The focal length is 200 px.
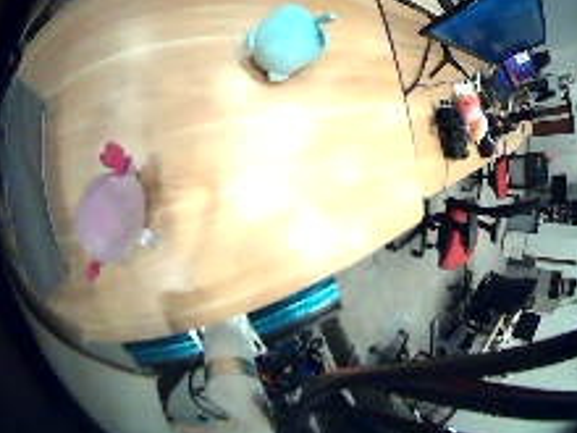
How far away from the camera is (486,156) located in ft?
1.923

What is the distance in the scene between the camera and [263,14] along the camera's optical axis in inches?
10.29

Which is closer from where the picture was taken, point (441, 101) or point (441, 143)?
point (441, 101)

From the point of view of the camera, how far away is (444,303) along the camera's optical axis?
1881mm

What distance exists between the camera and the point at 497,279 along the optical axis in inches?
56.77

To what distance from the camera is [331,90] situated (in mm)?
334

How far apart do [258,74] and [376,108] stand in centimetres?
27.4

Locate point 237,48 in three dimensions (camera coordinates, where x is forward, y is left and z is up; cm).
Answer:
(27.2, 11.4, 28.3)

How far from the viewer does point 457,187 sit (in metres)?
1.640

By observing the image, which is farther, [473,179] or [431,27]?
[473,179]

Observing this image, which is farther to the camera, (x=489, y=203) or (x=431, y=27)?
(x=489, y=203)

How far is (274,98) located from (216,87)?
0.336 ft

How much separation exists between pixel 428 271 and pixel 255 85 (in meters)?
2.118

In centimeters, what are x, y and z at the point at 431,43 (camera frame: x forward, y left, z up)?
(41.6, -52.7, 65.7)

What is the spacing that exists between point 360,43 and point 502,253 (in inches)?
181.00

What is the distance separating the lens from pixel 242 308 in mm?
371

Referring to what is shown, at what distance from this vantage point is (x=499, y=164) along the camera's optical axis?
1.183 m
